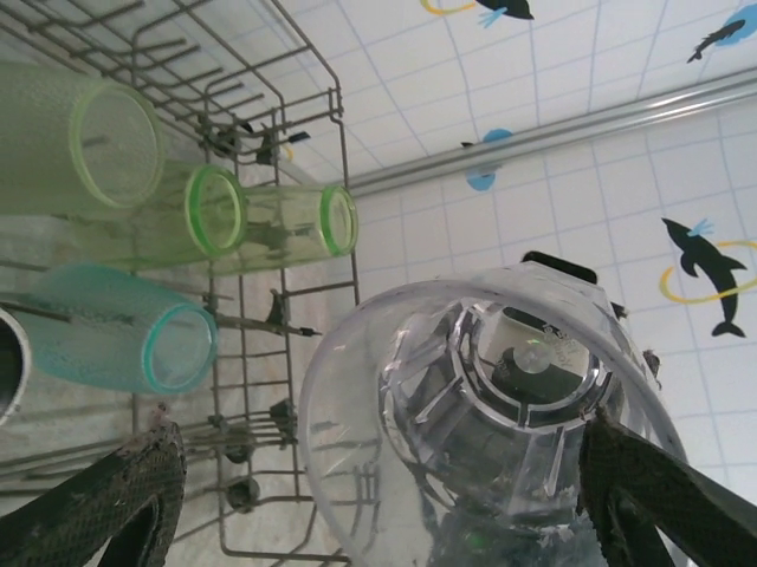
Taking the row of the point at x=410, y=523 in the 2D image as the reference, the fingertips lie above it.
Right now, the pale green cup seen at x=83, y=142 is 192 mm from the gripper tips.
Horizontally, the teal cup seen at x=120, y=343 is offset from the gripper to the left.
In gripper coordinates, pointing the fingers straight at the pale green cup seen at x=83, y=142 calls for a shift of 130 mm to the left and 37 mm up.
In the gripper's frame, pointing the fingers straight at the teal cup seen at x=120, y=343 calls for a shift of 142 mm to the left and 70 mm down.
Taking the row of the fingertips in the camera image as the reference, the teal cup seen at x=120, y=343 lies above it.
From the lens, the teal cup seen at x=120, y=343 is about 250 mm away.
